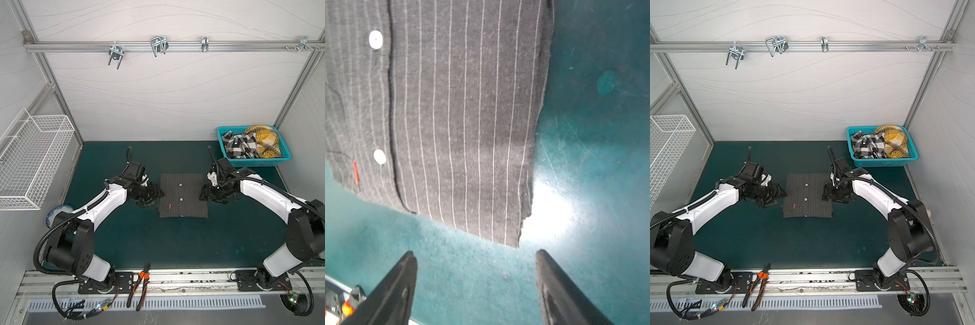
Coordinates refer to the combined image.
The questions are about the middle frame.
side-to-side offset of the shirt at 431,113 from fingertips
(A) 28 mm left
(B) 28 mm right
(A)
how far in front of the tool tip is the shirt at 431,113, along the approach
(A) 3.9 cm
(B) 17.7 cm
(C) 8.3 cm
(C)
